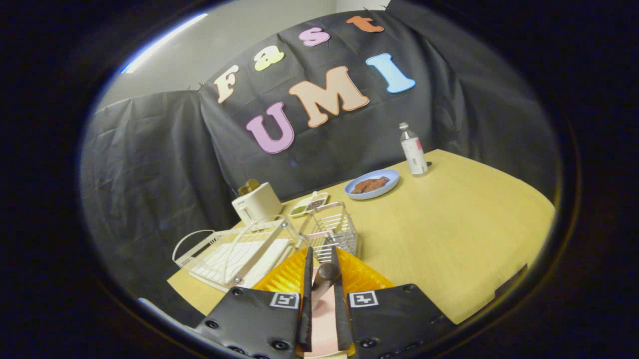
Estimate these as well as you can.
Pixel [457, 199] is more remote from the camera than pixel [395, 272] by 8 cm.
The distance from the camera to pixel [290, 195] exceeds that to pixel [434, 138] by 37 cm.
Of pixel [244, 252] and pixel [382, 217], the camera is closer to pixel [382, 217].
